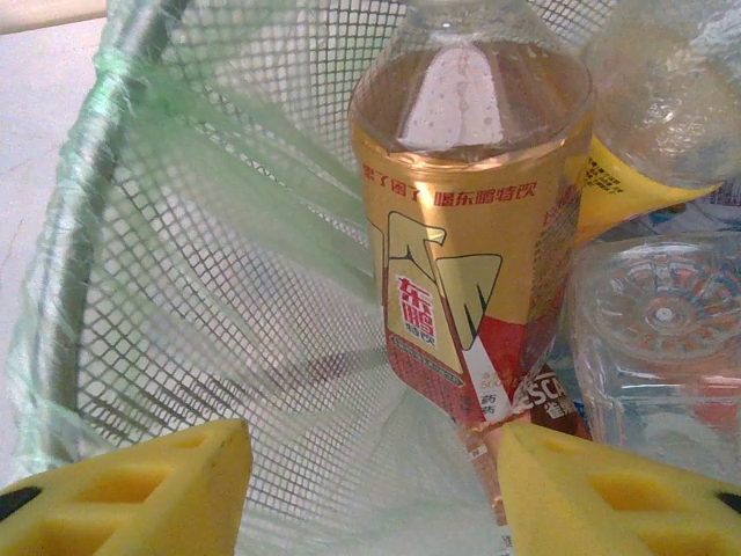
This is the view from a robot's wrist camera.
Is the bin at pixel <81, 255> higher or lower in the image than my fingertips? higher
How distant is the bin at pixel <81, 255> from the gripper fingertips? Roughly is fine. 8 cm
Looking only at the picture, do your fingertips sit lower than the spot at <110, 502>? no
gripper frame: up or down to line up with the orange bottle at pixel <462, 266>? up
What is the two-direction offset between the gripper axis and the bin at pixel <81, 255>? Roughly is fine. left: 7 cm, up: 3 cm
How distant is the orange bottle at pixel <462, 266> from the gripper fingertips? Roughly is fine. 5 cm
